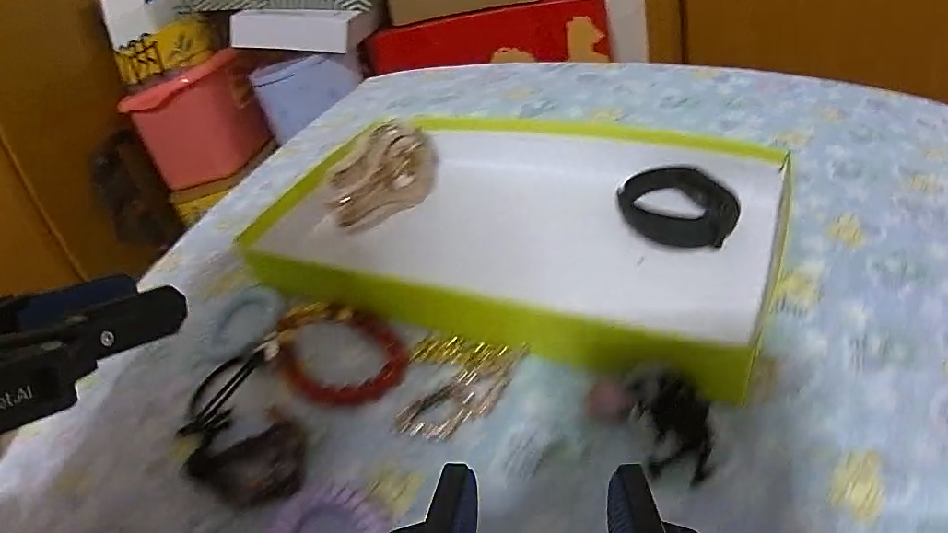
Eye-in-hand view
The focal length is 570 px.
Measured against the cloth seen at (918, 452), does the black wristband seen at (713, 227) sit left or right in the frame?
Left.
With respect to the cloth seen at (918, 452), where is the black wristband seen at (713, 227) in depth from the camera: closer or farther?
Farther.
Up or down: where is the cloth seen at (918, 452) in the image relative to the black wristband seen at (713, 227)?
Down.
